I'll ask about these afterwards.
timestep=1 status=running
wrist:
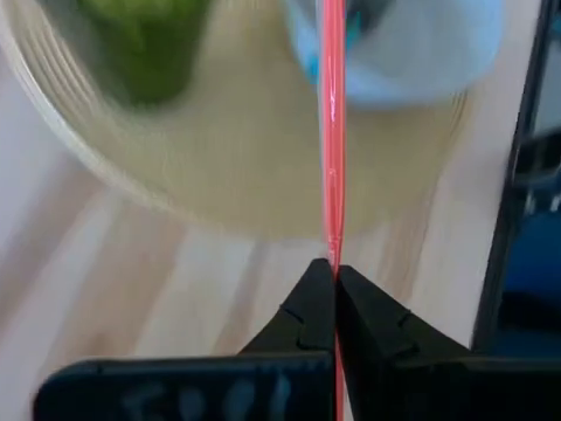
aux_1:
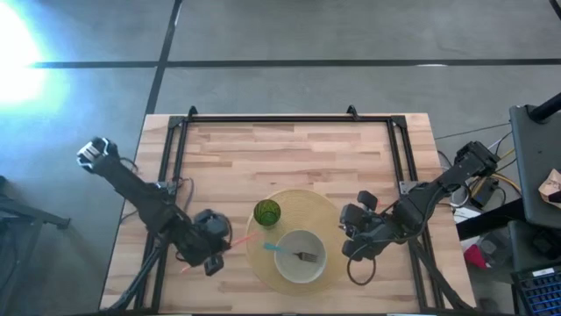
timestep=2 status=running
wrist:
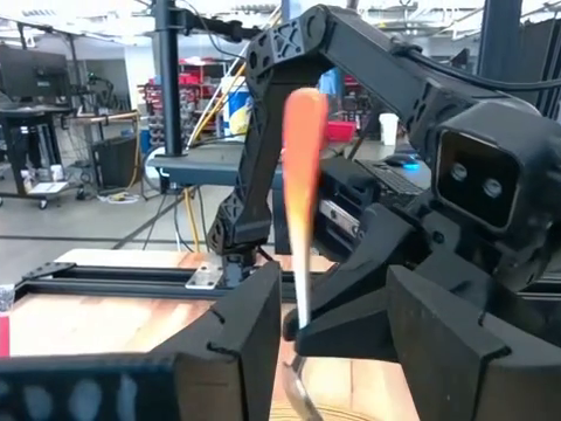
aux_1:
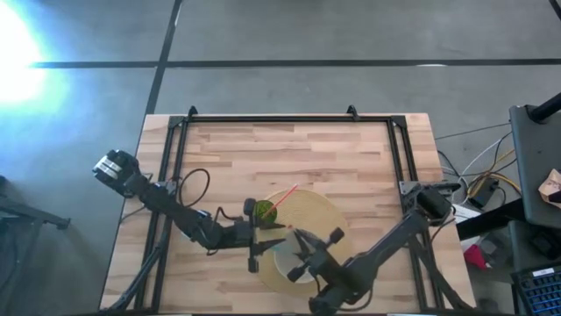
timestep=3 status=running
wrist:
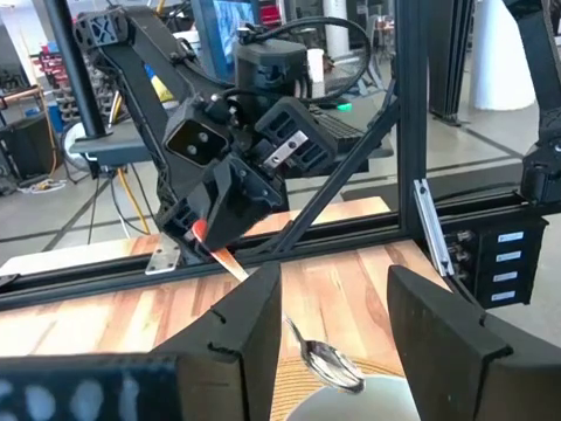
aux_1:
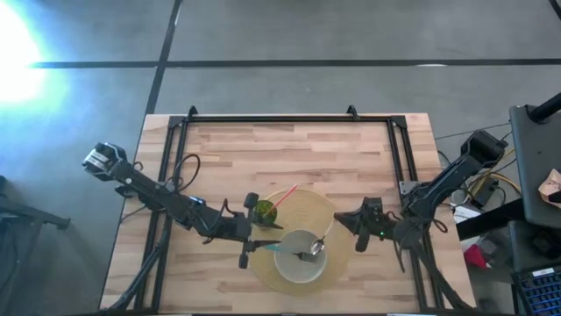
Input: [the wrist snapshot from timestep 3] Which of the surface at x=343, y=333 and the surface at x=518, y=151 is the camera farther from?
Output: It's the surface at x=518, y=151.
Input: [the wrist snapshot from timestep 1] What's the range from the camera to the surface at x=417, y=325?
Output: Roughly 6.8 centimeters.
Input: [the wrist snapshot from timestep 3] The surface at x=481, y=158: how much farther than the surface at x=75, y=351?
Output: 255.2 centimeters farther.
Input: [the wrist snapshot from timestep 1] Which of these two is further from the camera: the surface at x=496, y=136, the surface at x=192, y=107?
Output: The surface at x=496, y=136 is the farther one.
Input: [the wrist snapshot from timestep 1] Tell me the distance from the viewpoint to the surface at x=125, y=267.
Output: I'd estimate 24.6 centimeters.
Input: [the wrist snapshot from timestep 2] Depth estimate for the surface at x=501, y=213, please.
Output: 16.3 centimeters or so.
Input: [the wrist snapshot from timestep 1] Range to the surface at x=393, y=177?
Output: Depth: 30.6 centimeters.
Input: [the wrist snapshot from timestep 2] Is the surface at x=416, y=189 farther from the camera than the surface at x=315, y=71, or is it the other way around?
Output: The surface at x=416, y=189 is further.
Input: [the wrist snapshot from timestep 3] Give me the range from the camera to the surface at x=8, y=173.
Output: Around 422.7 centimeters.
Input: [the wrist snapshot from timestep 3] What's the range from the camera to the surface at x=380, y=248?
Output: Roughly 65.5 centimeters from the viewpoint.
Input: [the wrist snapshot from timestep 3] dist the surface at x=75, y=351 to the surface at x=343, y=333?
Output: I get 37.3 centimeters.
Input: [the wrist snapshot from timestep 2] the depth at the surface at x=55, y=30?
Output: It's about 481.2 centimeters away.
